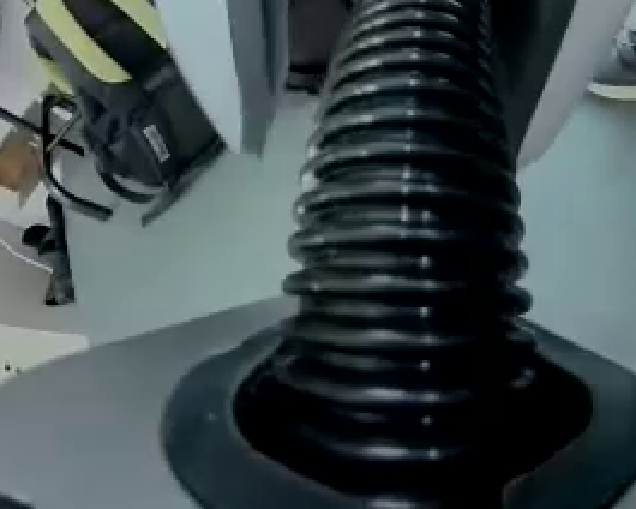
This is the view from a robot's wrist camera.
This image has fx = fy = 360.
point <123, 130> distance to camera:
60 centimetres
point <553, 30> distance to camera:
7 centimetres
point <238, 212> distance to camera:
69 centimetres
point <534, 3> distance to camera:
7 centimetres
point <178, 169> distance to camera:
69 centimetres
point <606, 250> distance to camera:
40 centimetres
